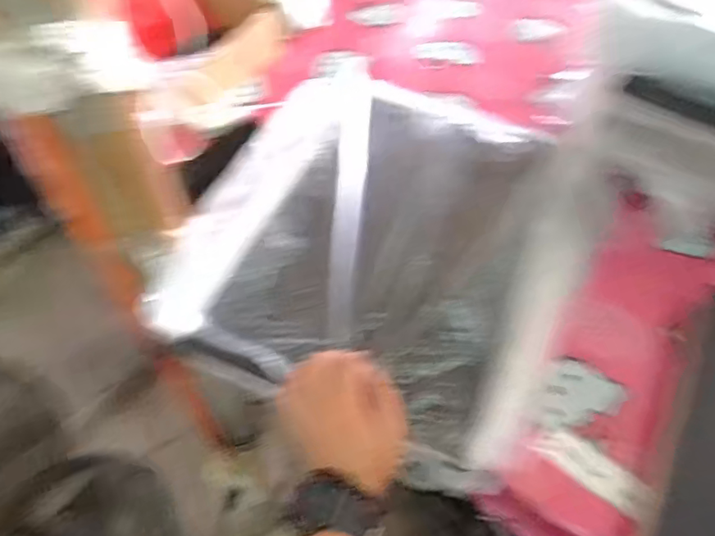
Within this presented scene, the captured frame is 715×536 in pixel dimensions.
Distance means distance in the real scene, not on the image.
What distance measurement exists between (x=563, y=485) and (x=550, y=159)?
333mm

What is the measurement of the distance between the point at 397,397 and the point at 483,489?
95 millimetres

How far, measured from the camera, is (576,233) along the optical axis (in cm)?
53.8

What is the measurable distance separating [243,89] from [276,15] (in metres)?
0.124

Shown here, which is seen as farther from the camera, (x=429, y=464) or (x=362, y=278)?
(x=362, y=278)

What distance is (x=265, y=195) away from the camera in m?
0.542

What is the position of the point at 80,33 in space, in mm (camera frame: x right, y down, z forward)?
(-167, -142, 346)

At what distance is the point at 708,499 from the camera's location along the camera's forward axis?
54.3 cm

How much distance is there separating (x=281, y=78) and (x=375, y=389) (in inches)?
18.99

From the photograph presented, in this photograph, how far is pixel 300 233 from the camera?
52.5 centimetres

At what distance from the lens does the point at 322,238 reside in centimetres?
52.5

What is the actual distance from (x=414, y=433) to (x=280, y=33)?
575mm

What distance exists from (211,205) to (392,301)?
19.9 centimetres

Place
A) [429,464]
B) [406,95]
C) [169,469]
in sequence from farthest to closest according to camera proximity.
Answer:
[169,469]
[406,95]
[429,464]

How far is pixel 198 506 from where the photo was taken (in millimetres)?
1206

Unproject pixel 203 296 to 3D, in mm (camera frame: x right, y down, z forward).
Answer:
(-133, 25, 490)

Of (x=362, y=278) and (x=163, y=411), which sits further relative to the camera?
(x=163, y=411)

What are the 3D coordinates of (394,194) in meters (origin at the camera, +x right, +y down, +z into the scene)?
(0.039, -0.076, 0.563)

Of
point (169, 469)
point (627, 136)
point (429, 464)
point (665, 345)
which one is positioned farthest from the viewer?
point (169, 469)

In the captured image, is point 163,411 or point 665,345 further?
point 163,411

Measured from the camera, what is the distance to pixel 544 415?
1.468ft

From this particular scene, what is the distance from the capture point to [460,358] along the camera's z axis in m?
0.455

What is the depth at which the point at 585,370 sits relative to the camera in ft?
1.563
